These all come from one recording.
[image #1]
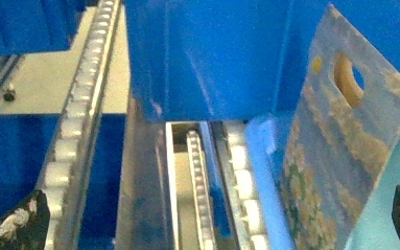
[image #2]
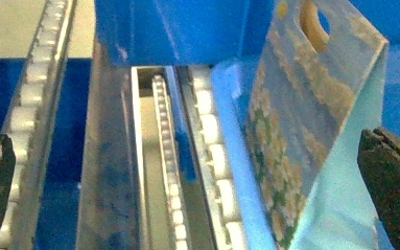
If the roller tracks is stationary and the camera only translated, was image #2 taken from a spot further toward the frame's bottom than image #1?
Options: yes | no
yes
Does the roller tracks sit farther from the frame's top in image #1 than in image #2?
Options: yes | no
yes
